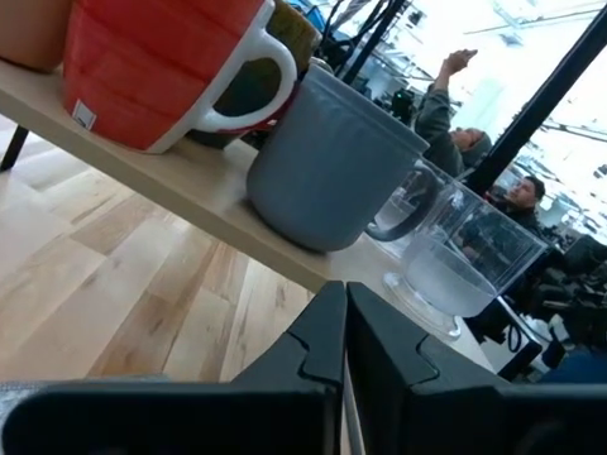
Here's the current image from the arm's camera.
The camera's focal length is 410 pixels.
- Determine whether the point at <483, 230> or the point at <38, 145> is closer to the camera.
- It's the point at <483, 230>.
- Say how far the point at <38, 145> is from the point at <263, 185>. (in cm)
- Somewhere around 37.2 cm.
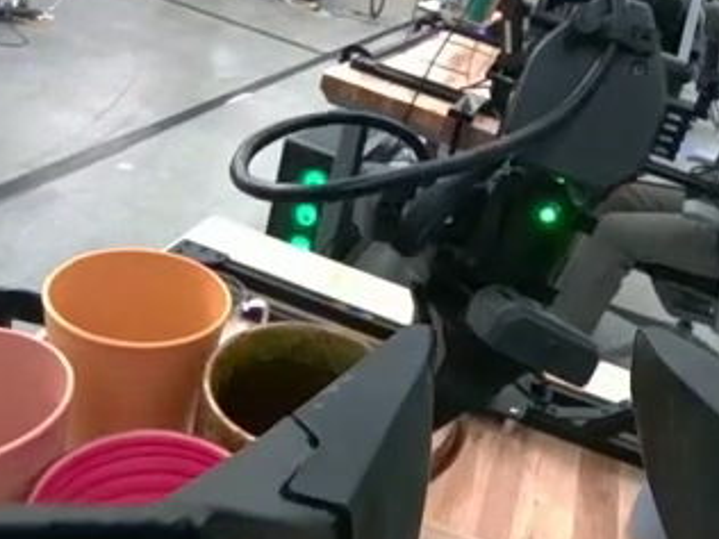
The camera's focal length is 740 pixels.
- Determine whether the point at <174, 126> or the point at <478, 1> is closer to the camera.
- It's the point at <478, 1>.
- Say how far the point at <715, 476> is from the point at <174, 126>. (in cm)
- Somewhere around 380.1 cm.
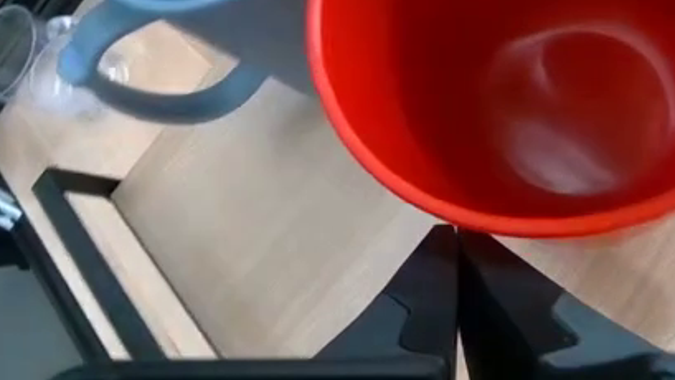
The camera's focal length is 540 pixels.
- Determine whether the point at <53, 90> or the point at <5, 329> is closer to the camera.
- It's the point at <53, 90>.
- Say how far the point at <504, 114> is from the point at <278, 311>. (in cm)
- Somewhere around 11.4 cm.
